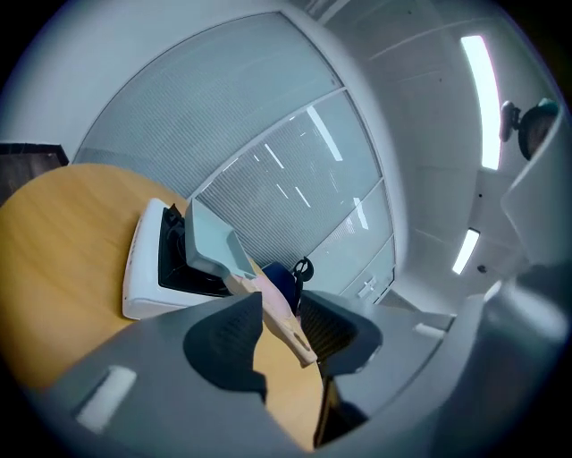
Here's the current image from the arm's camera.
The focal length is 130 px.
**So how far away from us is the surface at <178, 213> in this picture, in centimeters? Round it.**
27 cm

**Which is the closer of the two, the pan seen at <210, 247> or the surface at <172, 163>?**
the pan seen at <210, 247>

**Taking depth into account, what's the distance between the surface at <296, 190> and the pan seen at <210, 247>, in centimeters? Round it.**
86 cm

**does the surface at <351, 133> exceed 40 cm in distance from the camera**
yes

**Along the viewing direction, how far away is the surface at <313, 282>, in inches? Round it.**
58 in

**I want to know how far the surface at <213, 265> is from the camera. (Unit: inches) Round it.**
8 in

